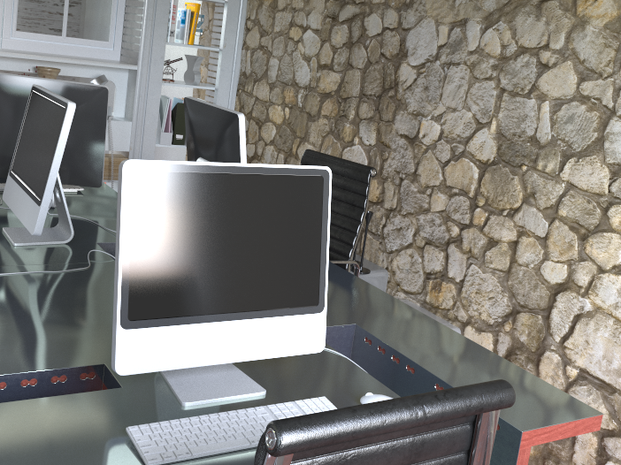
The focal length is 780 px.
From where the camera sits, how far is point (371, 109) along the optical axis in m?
3.89

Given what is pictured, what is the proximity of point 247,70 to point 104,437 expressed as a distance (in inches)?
151

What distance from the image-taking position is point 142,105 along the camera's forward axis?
4.82 meters

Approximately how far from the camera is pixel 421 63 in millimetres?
3582

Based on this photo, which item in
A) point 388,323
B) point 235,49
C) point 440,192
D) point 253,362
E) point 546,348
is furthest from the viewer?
point 235,49

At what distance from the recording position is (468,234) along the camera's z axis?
10.9 ft

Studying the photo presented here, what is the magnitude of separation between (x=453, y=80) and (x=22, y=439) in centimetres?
249

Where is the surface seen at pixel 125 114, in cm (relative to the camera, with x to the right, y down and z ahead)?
(-119, -76, 499)

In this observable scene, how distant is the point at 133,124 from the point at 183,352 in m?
3.47

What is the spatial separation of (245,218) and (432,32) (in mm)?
2164

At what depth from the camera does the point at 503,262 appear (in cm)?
318

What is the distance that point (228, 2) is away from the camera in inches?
194

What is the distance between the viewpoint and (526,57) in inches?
120

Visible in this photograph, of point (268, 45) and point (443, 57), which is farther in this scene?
point (268, 45)

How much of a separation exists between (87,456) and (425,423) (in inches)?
24.6

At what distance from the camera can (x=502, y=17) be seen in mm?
3136

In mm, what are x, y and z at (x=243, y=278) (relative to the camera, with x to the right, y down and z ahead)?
(-140, 95, 1659)

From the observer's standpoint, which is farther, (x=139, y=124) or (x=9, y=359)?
(x=139, y=124)

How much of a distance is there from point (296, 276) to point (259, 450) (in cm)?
75

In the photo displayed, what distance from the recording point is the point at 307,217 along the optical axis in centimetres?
173

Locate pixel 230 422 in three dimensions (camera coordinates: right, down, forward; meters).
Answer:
(-0.15, 0.36, 1.54)

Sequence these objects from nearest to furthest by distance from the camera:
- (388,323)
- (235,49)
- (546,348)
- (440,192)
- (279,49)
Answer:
(388,323) → (546,348) → (440,192) → (279,49) → (235,49)
